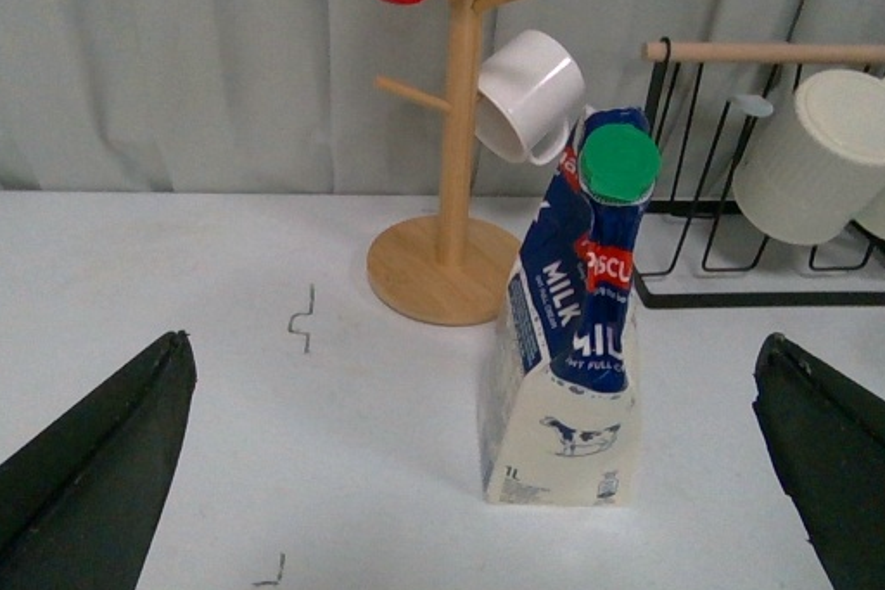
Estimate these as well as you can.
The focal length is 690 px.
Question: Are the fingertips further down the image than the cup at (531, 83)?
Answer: Yes.

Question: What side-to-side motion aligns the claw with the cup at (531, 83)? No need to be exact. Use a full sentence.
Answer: Lining my fingers up with the cup at (531, 83) takes a sideways move of 79 millimeters right.

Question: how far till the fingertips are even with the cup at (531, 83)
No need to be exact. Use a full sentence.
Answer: Ignoring sideways offset, the cup at (531, 83) is ahead of the fingertips along the tool axis by 356 millimeters.

